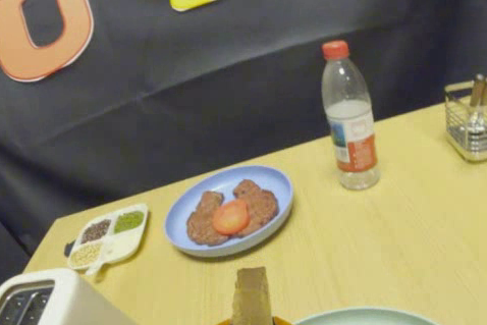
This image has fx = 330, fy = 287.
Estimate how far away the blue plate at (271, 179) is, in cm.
51.8
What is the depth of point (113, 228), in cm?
55.8
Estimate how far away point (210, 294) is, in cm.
37.4
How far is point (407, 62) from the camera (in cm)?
71.4
